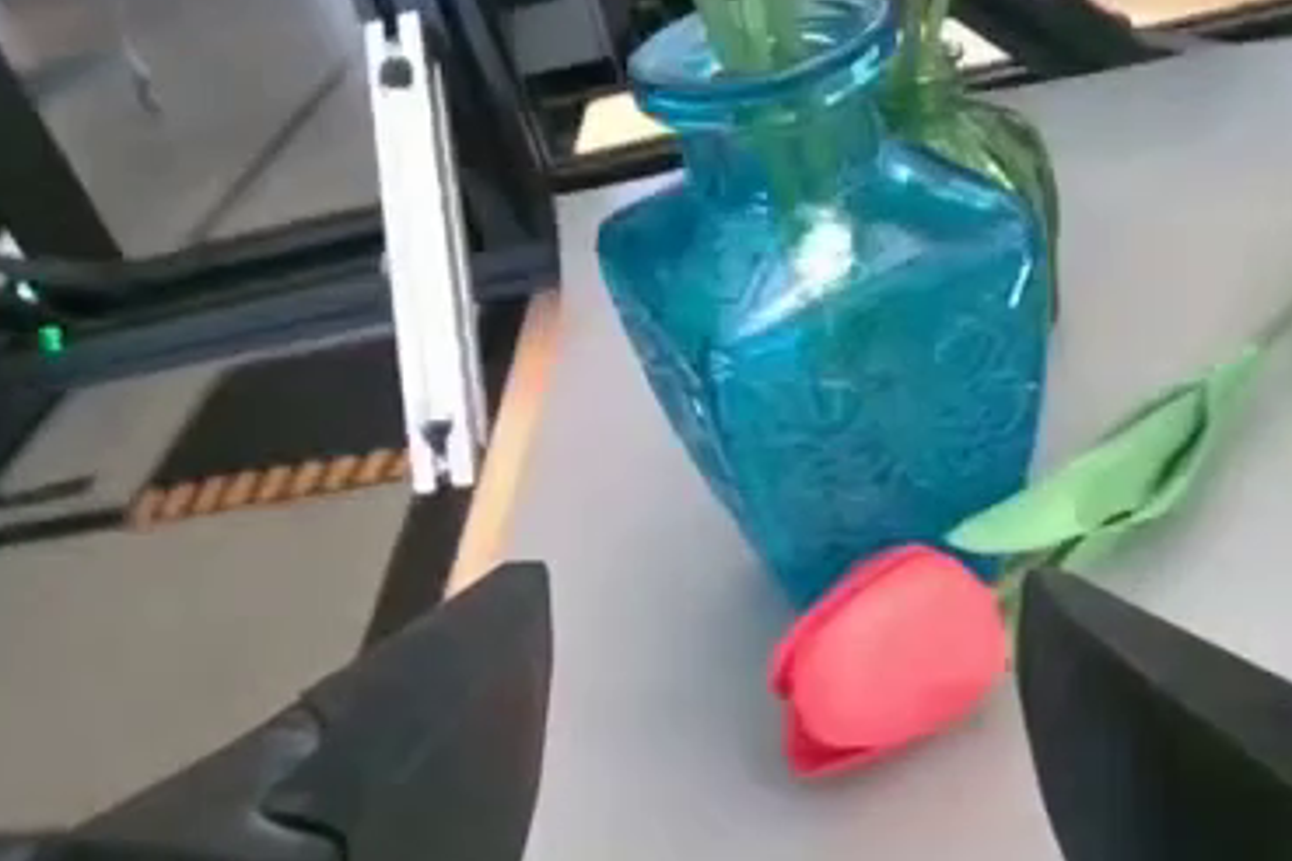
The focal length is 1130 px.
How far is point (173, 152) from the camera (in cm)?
335.3
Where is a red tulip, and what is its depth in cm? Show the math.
Pixel: (887, 666)
Opposite edges: (784, 704), (997, 598)
Span in the image = √((997 - 784)² + (704 - 598)²) = 238 px
Real span ≈ 4.4 cm
Distance from the camera = focal length × real span / span in the image = 1130 × 4.4 / 238 = 20.9 cm
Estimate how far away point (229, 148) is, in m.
3.28
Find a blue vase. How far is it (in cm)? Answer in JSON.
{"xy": [828, 278], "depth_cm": 19.0}
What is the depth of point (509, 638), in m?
0.09
